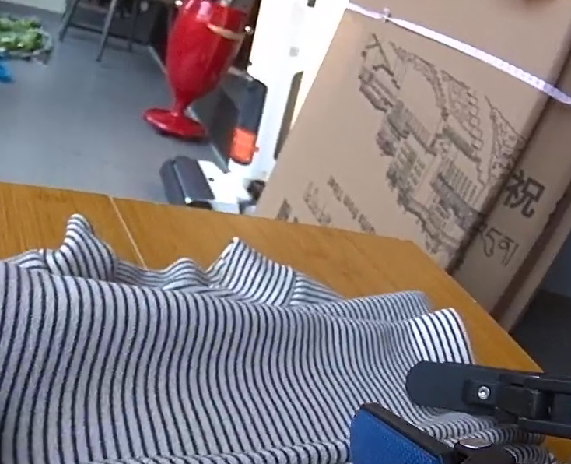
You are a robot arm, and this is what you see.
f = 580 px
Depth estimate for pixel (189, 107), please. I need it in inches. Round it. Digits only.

87

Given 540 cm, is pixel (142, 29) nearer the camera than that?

yes

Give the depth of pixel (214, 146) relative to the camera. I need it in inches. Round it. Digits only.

81

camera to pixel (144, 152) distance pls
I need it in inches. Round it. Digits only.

75

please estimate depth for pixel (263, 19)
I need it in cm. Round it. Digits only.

139

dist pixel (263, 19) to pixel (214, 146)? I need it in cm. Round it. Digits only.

74

